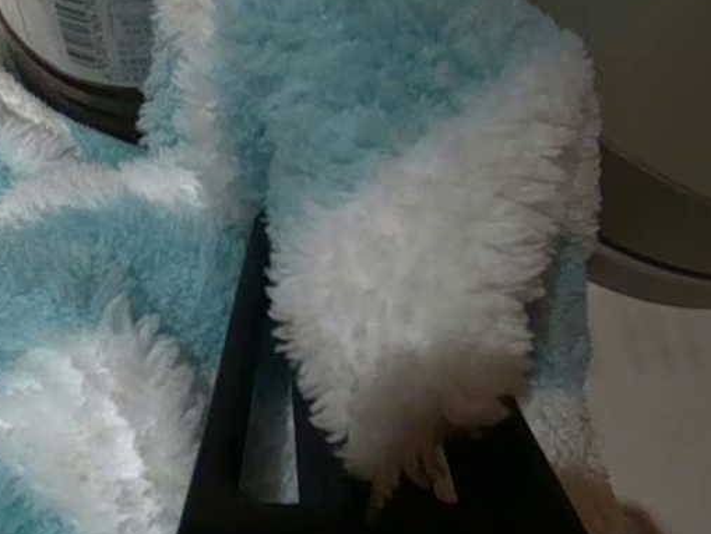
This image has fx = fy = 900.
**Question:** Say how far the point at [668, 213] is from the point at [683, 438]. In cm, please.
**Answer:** around 6 cm

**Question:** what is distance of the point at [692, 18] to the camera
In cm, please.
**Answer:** around 15 cm

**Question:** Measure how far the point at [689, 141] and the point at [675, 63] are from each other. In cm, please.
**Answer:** around 2 cm

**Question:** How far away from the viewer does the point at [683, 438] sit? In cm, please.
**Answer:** around 21 cm

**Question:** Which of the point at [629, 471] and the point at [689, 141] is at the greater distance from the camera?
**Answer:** the point at [629, 471]

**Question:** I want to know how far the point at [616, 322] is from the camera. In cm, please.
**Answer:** around 22 cm

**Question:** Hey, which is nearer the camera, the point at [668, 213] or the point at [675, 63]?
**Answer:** the point at [675, 63]

